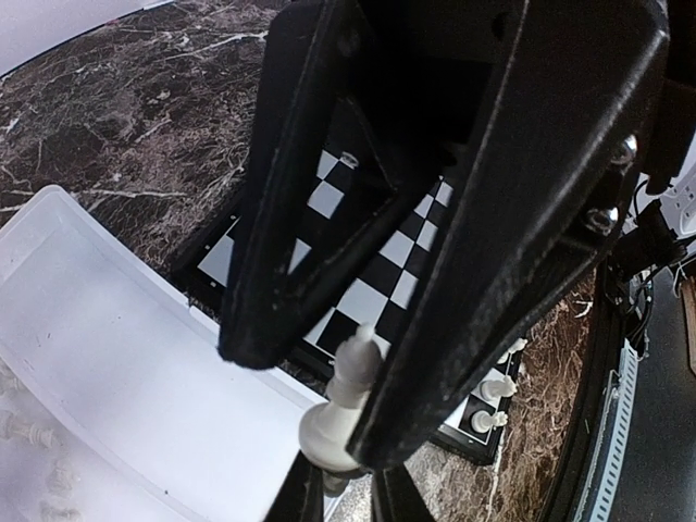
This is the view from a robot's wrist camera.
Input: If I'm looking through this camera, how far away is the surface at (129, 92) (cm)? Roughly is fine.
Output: Around 30 centimetres
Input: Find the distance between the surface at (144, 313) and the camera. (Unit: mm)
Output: Around 226 millimetres
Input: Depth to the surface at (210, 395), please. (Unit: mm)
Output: Around 220 millimetres
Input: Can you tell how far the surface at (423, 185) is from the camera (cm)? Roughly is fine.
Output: Around 11 centimetres
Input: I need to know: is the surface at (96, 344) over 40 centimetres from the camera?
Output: Nope
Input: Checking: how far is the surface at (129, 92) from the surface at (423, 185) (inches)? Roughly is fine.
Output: Around 13 inches
